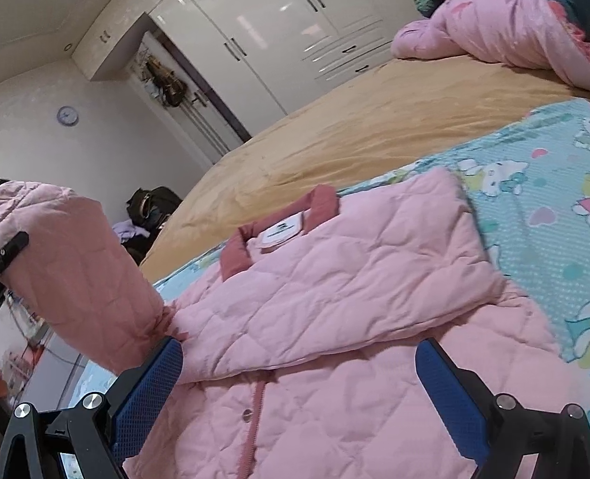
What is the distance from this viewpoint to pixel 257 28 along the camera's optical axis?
1974 millimetres

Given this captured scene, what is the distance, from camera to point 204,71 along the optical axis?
2.237 metres

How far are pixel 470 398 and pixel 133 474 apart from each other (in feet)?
1.391

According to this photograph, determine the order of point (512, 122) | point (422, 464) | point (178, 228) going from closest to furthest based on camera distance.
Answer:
point (422, 464)
point (512, 122)
point (178, 228)

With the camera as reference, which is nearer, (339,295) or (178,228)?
(339,295)

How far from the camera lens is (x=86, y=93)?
7.078ft

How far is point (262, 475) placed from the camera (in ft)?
0.609

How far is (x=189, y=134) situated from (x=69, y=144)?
153.2 cm

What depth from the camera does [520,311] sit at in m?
0.165

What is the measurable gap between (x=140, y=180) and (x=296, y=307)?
9.155 ft

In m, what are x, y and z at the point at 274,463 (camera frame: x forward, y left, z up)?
(0.191, 0.018, -0.189)

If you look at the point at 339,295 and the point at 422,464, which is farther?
the point at 339,295

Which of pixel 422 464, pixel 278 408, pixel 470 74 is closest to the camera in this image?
pixel 422 464

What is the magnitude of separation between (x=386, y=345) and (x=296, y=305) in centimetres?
10.3

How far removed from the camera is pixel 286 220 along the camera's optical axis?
517mm

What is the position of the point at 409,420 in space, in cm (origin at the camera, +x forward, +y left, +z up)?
(16.2, -8.1, -12.6)

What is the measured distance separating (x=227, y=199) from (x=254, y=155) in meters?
0.417

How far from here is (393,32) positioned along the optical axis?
6.163 ft

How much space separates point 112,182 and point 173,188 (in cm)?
75.1

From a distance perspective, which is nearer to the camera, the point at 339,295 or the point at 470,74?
the point at 339,295

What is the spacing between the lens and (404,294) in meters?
0.232

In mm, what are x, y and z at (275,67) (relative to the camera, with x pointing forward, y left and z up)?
(2208, 176, 1507)

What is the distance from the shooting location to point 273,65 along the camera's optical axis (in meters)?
2.191
